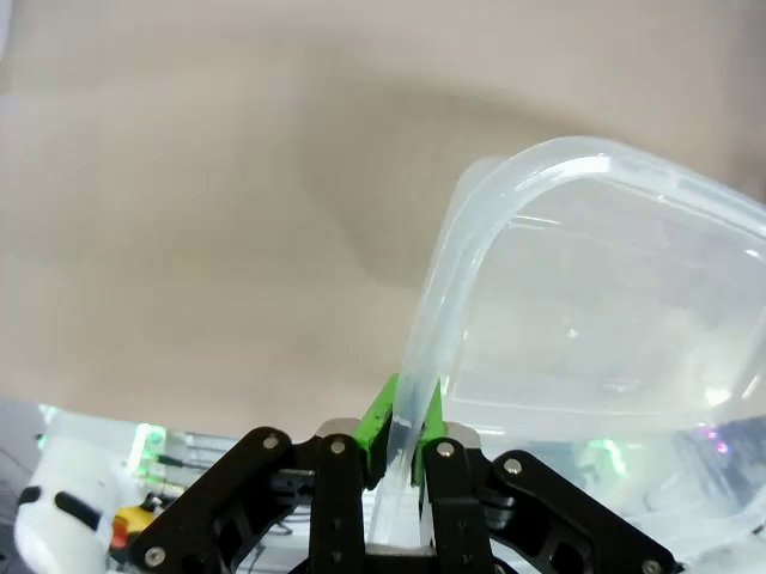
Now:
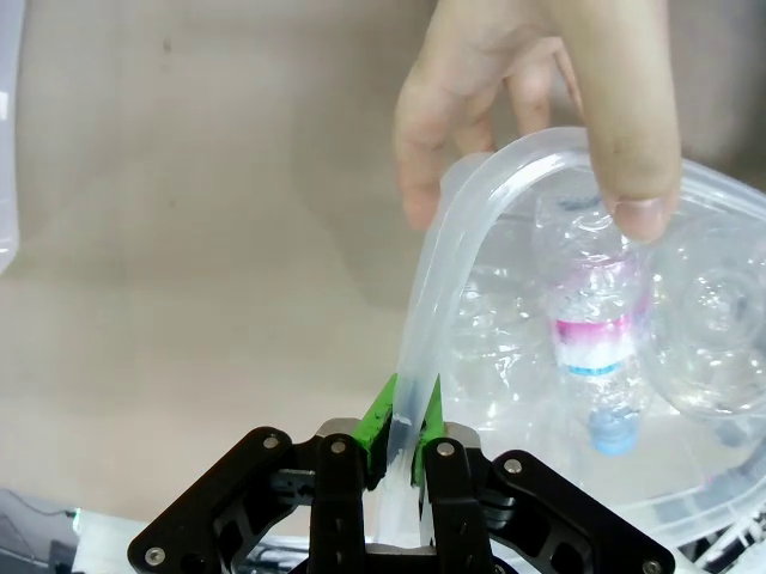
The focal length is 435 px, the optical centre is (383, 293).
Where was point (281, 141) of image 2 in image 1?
out of view
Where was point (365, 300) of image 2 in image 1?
[352, 88]
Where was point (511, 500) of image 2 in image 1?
on the gripper
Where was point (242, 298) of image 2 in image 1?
[215, 85]
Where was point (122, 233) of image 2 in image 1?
[102, 27]
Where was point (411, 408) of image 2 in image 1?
moved
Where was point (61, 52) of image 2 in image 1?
out of view
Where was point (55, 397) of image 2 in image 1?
[12, 241]
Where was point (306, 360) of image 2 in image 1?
[283, 164]
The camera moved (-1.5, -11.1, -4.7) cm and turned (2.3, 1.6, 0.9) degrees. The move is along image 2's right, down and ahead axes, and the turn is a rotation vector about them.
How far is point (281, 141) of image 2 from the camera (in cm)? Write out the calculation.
Same point in image 1: out of view, so can't triangulate
Depth ≈ 22.5 cm
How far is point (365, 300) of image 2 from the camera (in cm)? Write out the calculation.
Same point in image 1: (352, 88)
Lens distortion: too large to triangulate
Depth ≈ 27.7 cm
